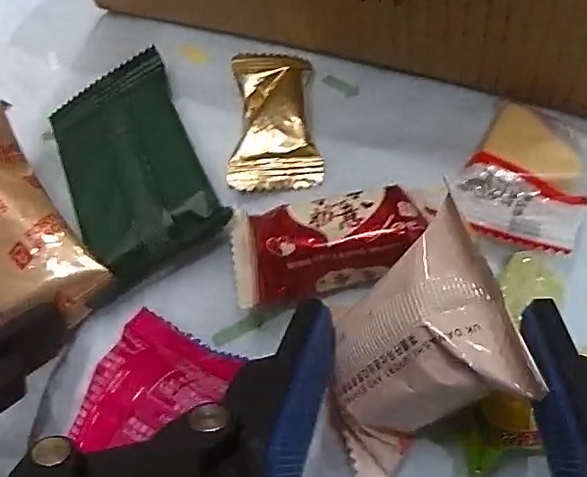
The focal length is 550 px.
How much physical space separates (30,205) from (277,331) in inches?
3.29

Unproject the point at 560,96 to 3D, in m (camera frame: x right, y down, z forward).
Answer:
(0.087, -0.046, 0.163)

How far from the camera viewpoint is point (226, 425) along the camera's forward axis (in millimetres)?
83

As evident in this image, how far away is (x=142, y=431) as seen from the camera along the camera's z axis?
121mm

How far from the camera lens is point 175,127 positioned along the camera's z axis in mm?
183

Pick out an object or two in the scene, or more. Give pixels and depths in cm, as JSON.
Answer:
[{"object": "pale pink packet", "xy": [427, 346], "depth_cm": 10.1}]

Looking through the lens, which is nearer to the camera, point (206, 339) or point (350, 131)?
point (206, 339)

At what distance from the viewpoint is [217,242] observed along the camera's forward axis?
0.564 ft

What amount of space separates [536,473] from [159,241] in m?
0.123

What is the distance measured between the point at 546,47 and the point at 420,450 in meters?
0.122

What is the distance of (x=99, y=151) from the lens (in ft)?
0.614

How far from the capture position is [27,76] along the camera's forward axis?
0.230 metres

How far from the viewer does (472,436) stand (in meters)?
0.125

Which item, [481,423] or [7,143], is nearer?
[481,423]

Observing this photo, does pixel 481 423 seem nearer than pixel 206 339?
Yes

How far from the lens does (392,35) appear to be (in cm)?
17.4

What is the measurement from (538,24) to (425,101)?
0.051 metres

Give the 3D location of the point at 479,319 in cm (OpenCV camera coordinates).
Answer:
(3.4, 1.6, 9.8)
